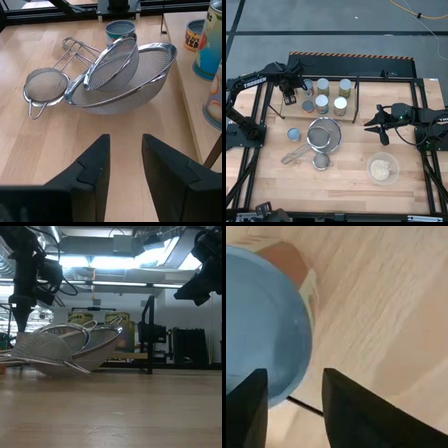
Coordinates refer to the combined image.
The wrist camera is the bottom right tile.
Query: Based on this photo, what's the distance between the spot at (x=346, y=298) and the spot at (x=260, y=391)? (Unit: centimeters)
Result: 9
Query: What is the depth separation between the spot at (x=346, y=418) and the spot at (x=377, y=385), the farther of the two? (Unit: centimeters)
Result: 9
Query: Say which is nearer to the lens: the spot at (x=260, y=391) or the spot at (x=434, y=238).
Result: spot at (x=260, y=391)
